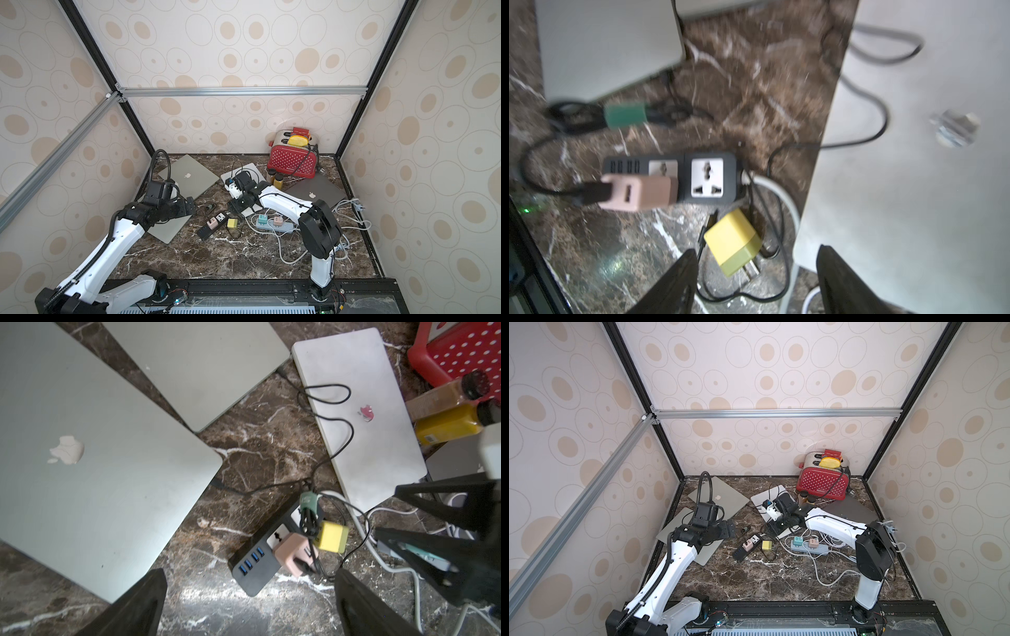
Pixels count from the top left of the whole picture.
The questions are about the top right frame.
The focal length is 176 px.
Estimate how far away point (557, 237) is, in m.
0.239
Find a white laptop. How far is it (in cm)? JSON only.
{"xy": [915, 177], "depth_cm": 15.6}
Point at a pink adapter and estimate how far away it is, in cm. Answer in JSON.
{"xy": [639, 193], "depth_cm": 13.5}
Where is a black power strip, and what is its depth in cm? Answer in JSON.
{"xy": [710, 177], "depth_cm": 17.4}
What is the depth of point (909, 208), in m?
0.155
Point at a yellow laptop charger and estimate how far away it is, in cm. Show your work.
Position in the image: (734, 241)
Endpoints: (714, 256), (753, 227)
Apparent size = sqrt((753 - 714)**2 + (256 - 227)**2) = 49 px
Physical size ~ 4.6 cm
Distance from the camera = focal length * physical size / apparent size = 176 * 4.6 / 49 = 16.5 cm
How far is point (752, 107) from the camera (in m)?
0.203
